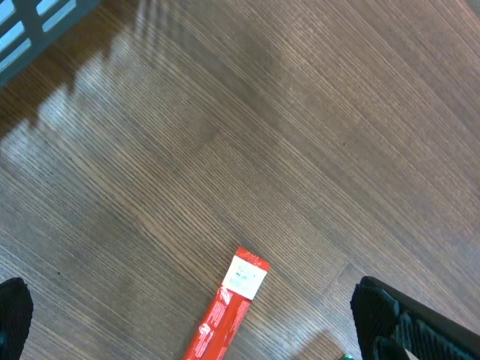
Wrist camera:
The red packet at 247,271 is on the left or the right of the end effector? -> right
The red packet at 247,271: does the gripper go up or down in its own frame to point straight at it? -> down
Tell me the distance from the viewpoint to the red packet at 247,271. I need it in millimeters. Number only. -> 255
